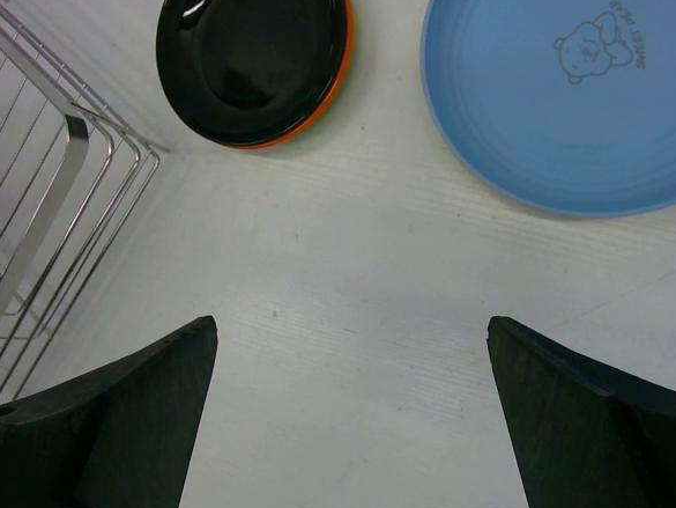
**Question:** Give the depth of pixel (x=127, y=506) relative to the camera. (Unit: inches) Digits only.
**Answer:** 3.6

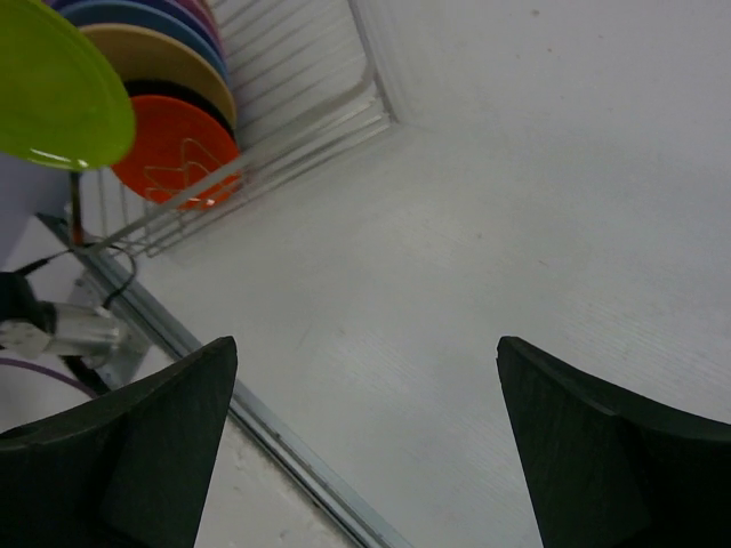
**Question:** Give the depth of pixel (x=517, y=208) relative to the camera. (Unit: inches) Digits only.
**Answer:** 16.0

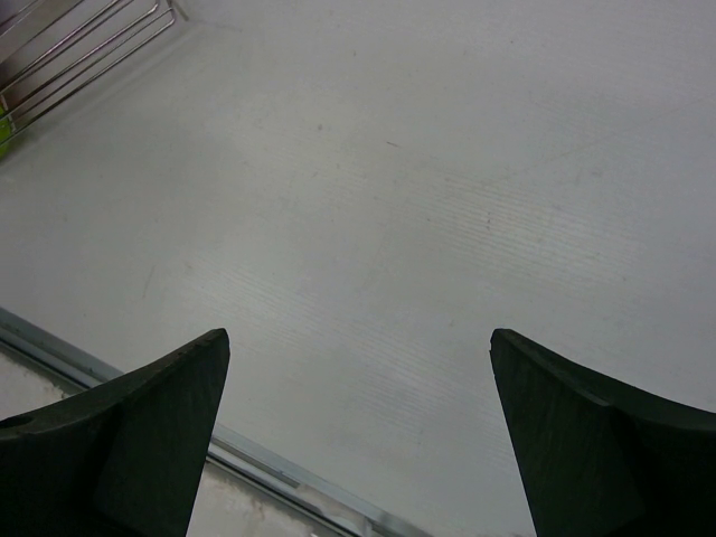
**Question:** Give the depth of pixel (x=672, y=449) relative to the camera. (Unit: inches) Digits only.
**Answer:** 2.5

